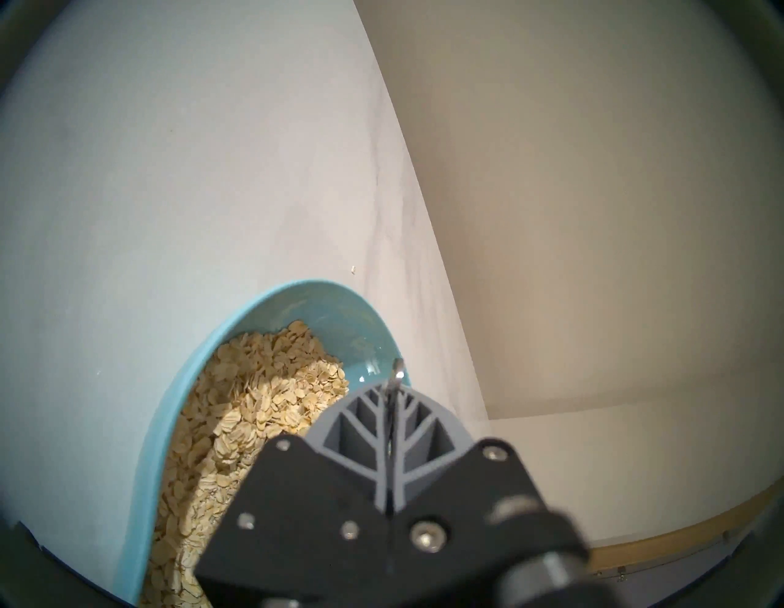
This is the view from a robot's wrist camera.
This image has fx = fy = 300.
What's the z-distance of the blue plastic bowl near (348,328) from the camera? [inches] 7.7 in
